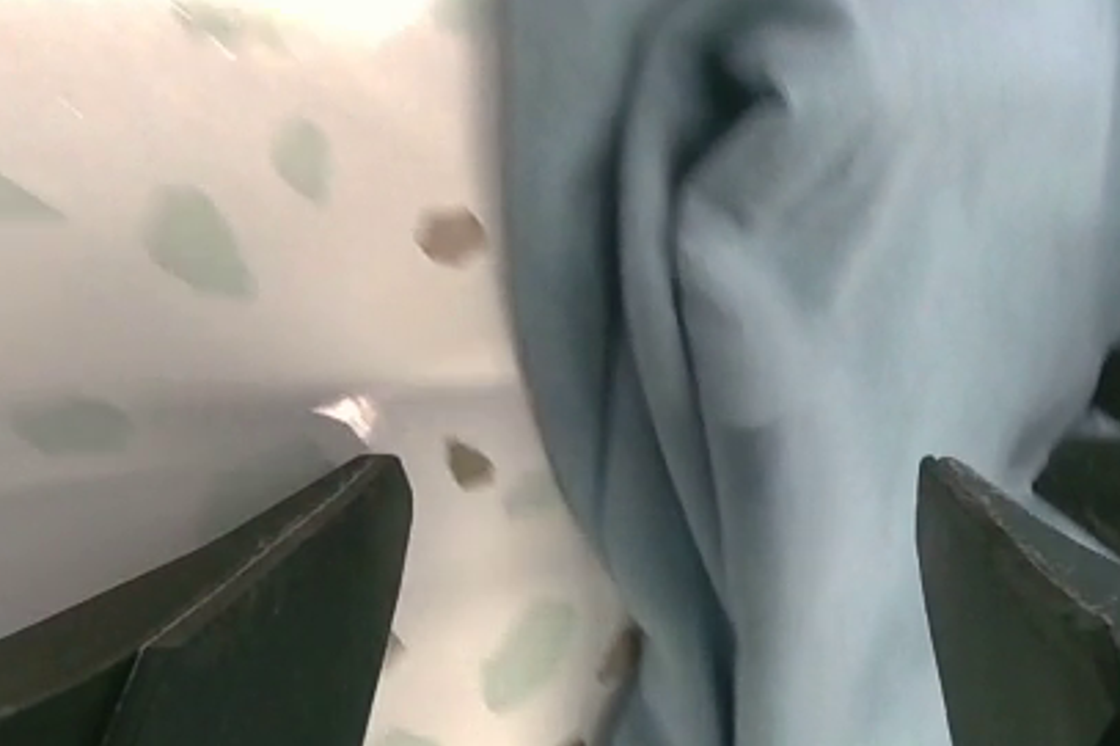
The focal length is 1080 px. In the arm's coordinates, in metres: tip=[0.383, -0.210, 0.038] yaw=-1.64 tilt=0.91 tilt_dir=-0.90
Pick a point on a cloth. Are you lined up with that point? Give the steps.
Cloth: pixel (923, 59)
Going straight down, the gripper lands at: (537, 423)
Error right in the image ≈ 0.043 m
Error up in the image ≈ 0.056 m
Image right, in the arm's axes = (cos(yaw), sin(yaw)) = (cos(-1.64), sin(-1.64)) = (-0.069, -0.998)
Image up, in the arm's axes = (-sin(yaw), cos(yaw)) = (0.998, -0.069)
Move = error right × image right + error up × image up = 0.043 × (-0.069, -0.998) + 0.056 × (0.998, -0.069) = (0.053, -0.047) m
Target = tip + move = (0.383, -0.210) + (0.053, -0.047) = (0.436, -0.257) m
Distance to move = √(0.053² + (-0.047)²) = 0.071 m
Lined up (within 0.02 m)? 0.071 ≥ 0.02, so no
